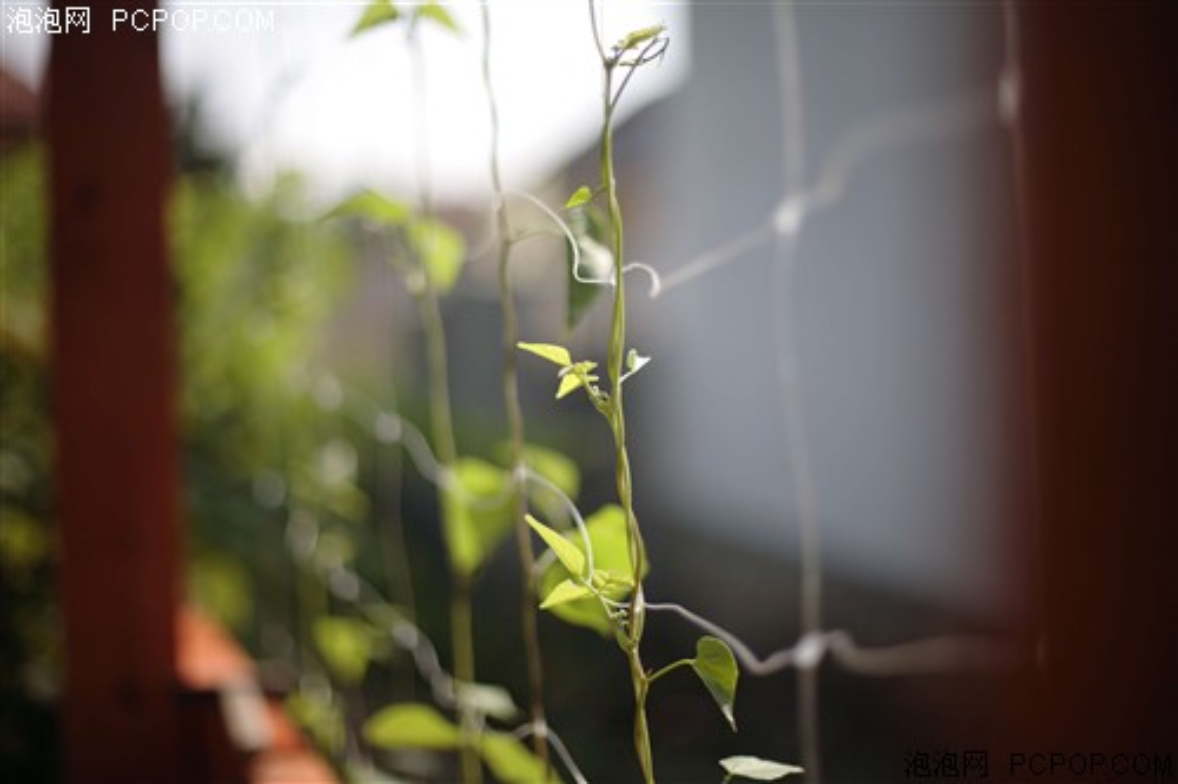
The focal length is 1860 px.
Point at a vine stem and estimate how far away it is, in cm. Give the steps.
Location: (618, 417)
Edges: (590, 1), (646, 778)
Apparent span = sqrt((646 - 590)^2 + (778 - 1)^2) = 779 px
True span: about 26.0 cm
Distance = focal length * true span / apparent span = 1860 * 26.0 / 779 = 62.1 cm
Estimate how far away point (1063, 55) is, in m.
0.574
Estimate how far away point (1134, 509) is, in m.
0.563
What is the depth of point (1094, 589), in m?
0.569
